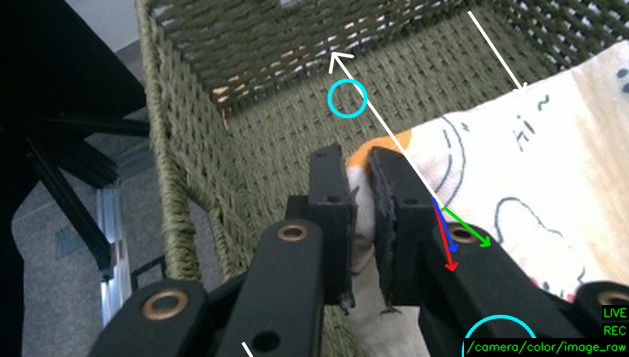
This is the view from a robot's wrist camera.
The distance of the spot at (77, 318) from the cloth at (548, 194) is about forty-nine inches.
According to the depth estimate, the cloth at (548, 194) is five inches from the camera.
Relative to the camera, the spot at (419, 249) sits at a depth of three inches.
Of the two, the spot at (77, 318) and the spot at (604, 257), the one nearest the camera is the spot at (604, 257).
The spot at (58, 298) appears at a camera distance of forty-four inches.
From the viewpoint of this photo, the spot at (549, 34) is ten inches away.
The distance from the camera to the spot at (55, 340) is forty-one inches.
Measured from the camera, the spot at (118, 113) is forty-five inches away.
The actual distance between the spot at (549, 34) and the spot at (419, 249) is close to ten inches.
